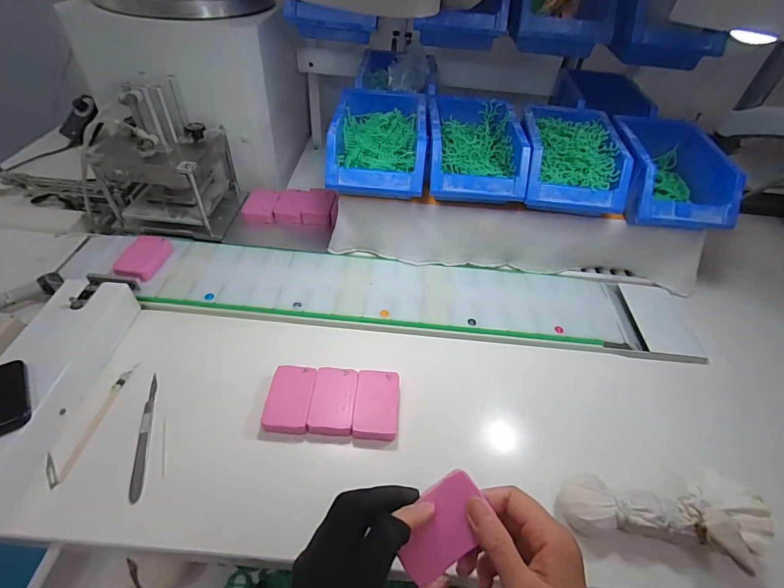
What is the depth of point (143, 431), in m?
0.397
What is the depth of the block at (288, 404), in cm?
42.8
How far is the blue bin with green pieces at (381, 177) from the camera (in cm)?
54.7
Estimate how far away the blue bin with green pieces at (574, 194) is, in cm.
55.2
